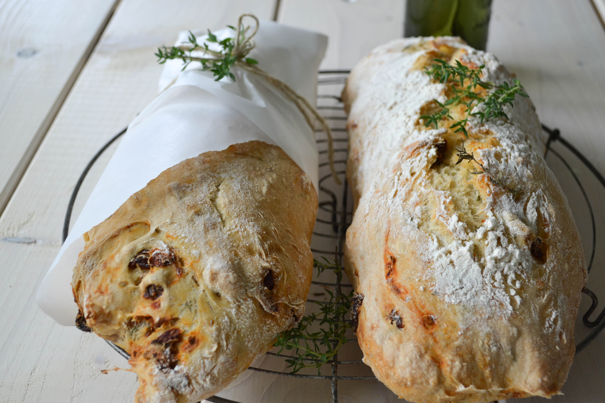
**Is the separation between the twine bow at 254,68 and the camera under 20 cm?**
no

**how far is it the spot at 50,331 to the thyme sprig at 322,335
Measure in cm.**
17.9 cm

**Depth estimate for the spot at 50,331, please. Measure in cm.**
44.5 cm

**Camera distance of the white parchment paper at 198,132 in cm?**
42.3 cm

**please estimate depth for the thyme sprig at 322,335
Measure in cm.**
41.8 cm

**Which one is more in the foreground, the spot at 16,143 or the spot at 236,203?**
the spot at 236,203

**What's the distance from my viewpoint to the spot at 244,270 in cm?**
37.4 cm

